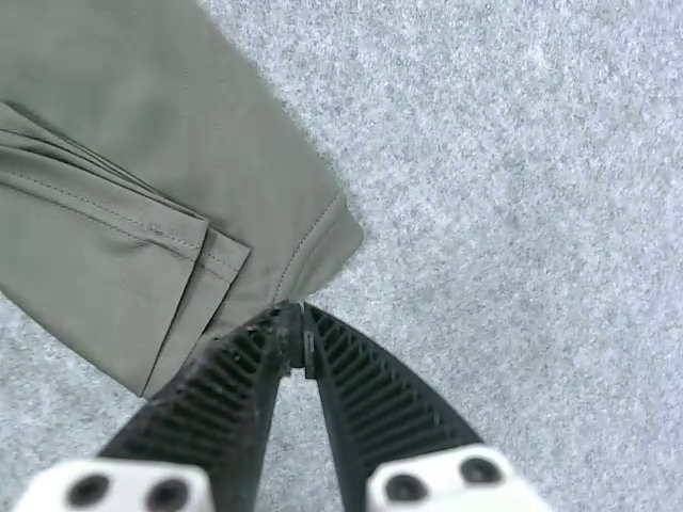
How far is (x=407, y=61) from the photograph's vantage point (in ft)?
0.787

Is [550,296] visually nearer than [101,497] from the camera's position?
No

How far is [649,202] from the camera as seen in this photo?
0.299 m

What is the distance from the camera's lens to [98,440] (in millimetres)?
244

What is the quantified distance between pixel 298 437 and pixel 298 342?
0.171m

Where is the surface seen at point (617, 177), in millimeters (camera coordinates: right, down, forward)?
(167, -42, 289)

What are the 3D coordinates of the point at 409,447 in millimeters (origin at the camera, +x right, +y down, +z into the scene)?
(13, 35, 86)

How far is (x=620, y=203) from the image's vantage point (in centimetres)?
29.3

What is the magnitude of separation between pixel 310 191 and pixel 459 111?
8.9cm

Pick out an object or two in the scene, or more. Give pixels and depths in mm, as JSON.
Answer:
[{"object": "olive shirt", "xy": [140, 140], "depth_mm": 218}]

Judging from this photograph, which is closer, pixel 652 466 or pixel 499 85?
pixel 499 85

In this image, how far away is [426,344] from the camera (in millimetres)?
280

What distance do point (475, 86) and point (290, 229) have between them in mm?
121

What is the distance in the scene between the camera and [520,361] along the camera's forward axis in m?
0.301

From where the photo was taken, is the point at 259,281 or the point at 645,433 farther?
the point at 645,433

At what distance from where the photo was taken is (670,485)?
14.48 inches

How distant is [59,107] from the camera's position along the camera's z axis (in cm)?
20.7

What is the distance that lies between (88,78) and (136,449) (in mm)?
180
